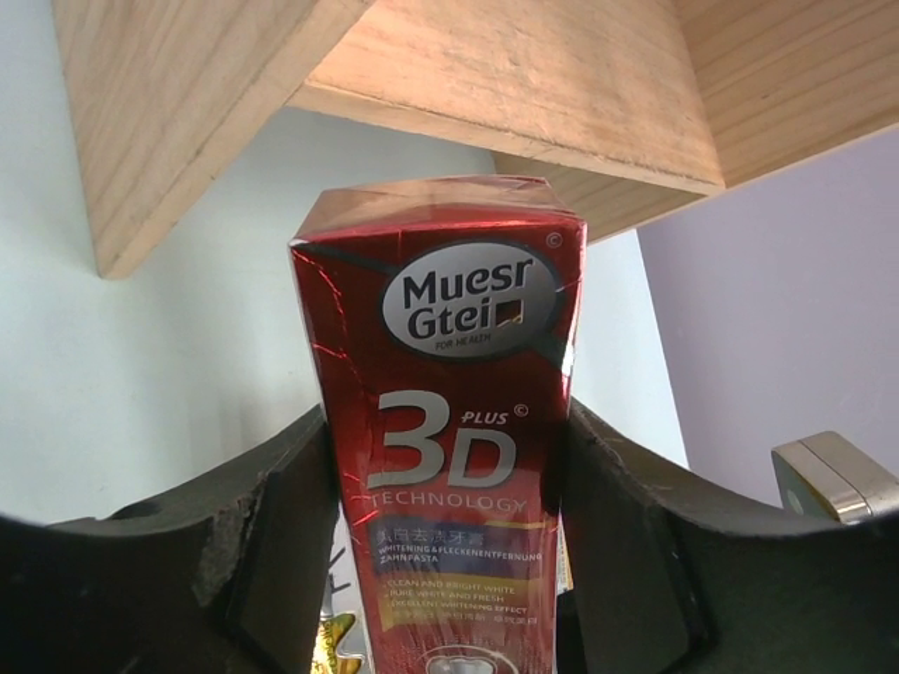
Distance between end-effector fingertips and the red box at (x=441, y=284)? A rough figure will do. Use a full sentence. Distance from the claw tips to the red box at (x=441, y=284) is estimated at 2 inches.
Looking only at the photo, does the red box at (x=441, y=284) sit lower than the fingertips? No.
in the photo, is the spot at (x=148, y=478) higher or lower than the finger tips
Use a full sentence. The spot at (x=148, y=478) is lower in the photo.
